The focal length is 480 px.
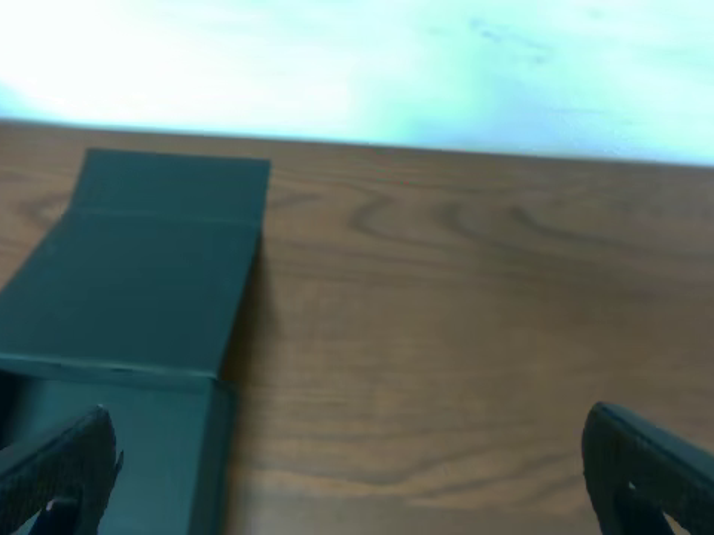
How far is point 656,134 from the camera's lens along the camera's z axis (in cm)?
51.2

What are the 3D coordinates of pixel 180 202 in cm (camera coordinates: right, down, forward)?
(-18.0, -6.6, 48.7)

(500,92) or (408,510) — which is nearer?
(408,510)

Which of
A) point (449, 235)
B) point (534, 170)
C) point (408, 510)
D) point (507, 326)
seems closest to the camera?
point (408, 510)

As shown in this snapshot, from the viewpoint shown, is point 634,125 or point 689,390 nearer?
point 689,390

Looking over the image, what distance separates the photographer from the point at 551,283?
0.476 metres

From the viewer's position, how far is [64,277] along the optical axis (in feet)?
1.336

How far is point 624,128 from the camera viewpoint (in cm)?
50.8

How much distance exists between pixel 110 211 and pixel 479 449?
41.7 cm

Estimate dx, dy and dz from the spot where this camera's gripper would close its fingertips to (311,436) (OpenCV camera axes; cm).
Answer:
(-3.6, 11.0, 31.7)

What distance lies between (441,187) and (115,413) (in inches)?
14.89

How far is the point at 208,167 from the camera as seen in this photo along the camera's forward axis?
19.95 inches

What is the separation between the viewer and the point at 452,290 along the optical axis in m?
0.469

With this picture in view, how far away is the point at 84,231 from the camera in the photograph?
1.497 ft

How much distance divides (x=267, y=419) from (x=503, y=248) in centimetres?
28.0

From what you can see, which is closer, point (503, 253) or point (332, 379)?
point (332, 379)

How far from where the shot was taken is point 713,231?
507 millimetres

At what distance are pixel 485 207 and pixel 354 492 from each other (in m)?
0.303

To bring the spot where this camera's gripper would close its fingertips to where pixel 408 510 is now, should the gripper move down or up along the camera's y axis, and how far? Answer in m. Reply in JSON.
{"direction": "down", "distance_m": 0.164}

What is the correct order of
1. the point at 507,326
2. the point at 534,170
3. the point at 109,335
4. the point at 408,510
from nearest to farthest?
1. the point at 109,335
2. the point at 408,510
3. the point at 507,326
4. the point at 534,170

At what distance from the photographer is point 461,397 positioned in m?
0.431

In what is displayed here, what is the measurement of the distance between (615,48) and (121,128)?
499mm

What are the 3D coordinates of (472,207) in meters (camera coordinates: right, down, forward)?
(0.119, -0.063, 0.505)

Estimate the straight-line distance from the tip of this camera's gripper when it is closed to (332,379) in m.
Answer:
0.343

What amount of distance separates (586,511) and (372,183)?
0.355 m

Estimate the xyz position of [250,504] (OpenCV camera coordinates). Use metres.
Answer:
(-0.087, 0.193, 0.390)

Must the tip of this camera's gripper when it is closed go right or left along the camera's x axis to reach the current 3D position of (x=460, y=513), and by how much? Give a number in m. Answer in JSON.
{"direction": "right", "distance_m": 0.087}
